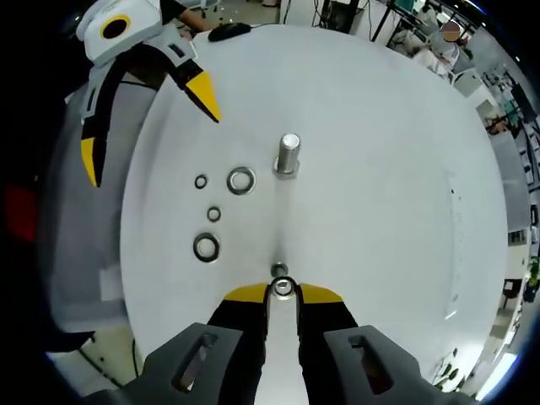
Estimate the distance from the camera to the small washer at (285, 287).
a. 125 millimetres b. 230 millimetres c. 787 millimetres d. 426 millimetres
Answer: a.
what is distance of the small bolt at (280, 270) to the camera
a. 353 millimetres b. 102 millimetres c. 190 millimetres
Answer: c.
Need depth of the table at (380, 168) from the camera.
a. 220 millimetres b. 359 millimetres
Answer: a.
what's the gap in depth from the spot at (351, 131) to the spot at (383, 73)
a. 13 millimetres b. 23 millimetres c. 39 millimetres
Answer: c.
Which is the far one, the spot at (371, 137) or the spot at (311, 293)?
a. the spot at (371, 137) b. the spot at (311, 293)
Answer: a.
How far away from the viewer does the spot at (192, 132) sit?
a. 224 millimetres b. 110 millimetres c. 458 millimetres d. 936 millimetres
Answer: a.
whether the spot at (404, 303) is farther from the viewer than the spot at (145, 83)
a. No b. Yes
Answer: a.
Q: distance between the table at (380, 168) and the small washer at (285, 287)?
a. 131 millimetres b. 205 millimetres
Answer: b.
